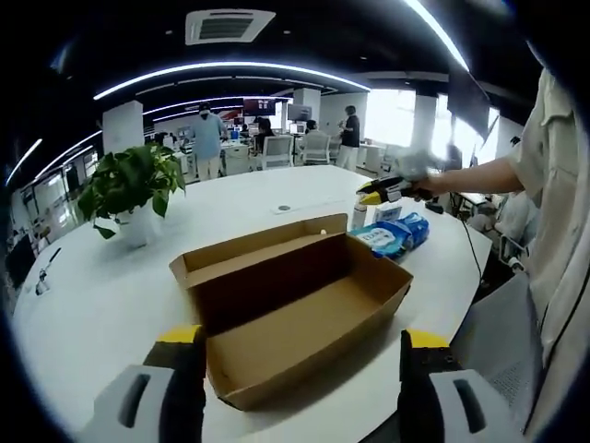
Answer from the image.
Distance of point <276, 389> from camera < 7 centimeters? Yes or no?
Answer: No
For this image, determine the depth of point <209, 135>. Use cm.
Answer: 210
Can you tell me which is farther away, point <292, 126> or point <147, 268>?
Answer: point <292, 126>
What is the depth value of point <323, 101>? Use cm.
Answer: 536
